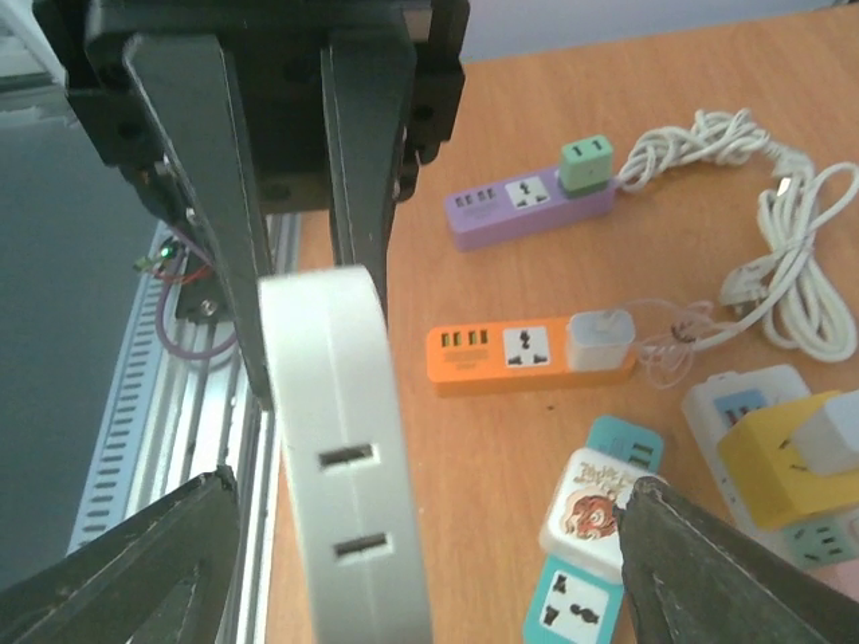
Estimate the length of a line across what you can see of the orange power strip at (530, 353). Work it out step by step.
Physical size ~ 5.5 cm
Endpoints: (528, 319), (533, 389)
Size in the image = sqrt((533 - 528)**2 + (389 - 319)**2) = 70 px
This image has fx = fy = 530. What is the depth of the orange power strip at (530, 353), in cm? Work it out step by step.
Distance from the camera = focal length * physical size / size in the image = 530 * 5.5 / 70 = 41.6 cm
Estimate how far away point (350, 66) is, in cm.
11.9
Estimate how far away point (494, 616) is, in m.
0.346
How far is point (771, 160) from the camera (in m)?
0.516
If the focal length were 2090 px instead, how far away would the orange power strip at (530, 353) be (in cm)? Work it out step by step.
Distance from the camera = focal length * physical size / size in the image = 2090 * 5.5 / 70 = 164.2 cm
